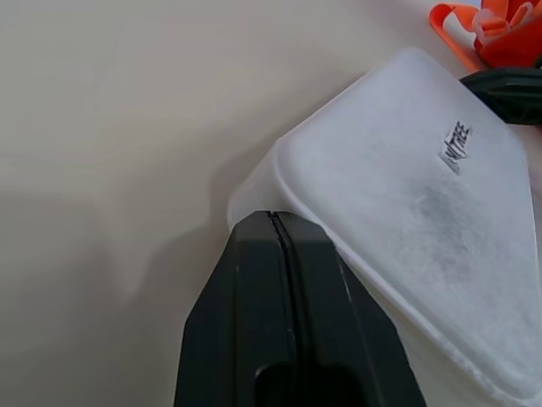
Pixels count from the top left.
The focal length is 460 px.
Q1. Tell me which of the box at <425, 208> and the surface at <493, 205> sits nearer to the lens.
A1. The box at <425, 208>.

Q2. How far off is the surface at <235, 235> from the surface at <508, 309>? No need to be exact. Say it as you would aloud.
A2. Seven centimetres.

Q3. The surface at <423, 124> or the surface at <235, 235>: which one is farther away from the camera?
A3. The surface at <423, 124>.

Q4. What is the depth value of the surface at <508, 309>? No need to be exact. Say it as you would aloud.
A4. Eleven centimetres.

Q5. Please compare the surface at <108, 320> and the surface at <345, 163> and say which is nearer to the camera.
A5. The surface at <108, 320>.

Q6. What's the distance from my viewpoint to the surface at <356, 212>? No need to be exact. Say it as you would aloud.
A6. Ten centimetres.

Q7. Find the distance between the box at <425, 208> and the surface at <423, 124>. No need to be exact. Say it as you would aloud.
A7. Five centimetres.

